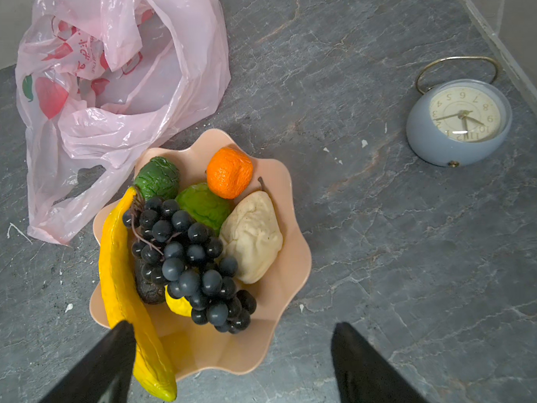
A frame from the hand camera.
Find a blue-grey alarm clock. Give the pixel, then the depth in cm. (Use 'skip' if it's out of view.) x=459, y=119, 27.6 cm
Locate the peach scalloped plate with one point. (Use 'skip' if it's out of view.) x=289, y=273
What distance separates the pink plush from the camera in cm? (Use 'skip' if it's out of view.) skip
